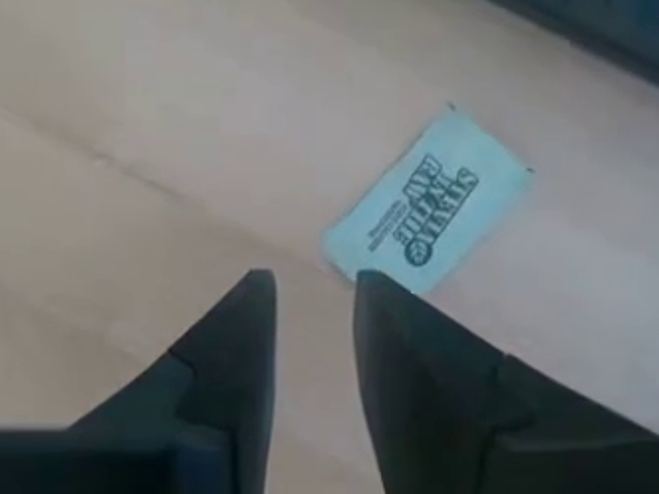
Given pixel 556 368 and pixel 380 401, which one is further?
pixel 556 368

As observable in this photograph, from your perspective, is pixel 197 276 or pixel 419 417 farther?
pixel 197 276

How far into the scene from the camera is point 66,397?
7.12 inches

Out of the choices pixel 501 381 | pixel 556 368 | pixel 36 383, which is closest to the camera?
pixel 501 381

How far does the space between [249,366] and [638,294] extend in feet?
0.550

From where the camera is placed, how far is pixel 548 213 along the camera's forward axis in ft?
0.667

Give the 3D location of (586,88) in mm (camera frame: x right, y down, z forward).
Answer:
(79, -50, 206)

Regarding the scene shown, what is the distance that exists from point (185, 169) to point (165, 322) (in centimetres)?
4.6

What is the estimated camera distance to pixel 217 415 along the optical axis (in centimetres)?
6.1

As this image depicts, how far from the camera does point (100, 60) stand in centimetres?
18.4

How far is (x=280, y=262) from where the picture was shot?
191 mm

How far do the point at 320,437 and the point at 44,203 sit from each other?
0.106m

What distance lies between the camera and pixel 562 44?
20.6 cm

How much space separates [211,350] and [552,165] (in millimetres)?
157

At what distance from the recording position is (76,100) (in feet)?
0.600

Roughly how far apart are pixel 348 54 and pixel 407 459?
14.0cm

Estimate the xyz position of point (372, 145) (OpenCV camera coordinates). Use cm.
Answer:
(1.2, -3.1, 19.6)

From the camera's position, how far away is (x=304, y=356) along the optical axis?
0.191 m

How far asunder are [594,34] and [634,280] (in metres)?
0.075

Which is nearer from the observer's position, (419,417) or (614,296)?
(419,417)

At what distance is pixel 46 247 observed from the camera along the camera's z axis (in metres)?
0.181

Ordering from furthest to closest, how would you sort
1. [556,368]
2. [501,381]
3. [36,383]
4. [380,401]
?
1. [556,368]
2. [36,383]
3. [380,401]
4. [501,381]

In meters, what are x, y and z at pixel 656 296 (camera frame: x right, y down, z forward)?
(0.097, 0.014, 0.207)
